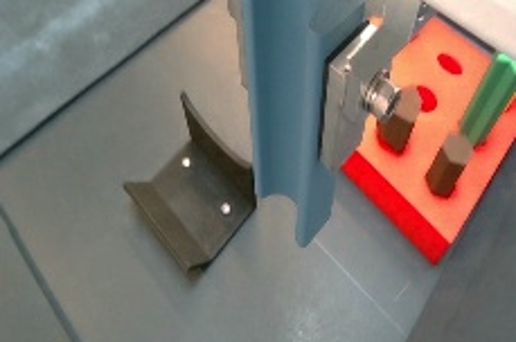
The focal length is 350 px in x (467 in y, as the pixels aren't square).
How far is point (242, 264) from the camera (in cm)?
41.6
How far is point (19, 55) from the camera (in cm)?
47.6
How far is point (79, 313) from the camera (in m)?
0.389
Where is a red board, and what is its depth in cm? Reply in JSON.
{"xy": [445, 66], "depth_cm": 50.3}
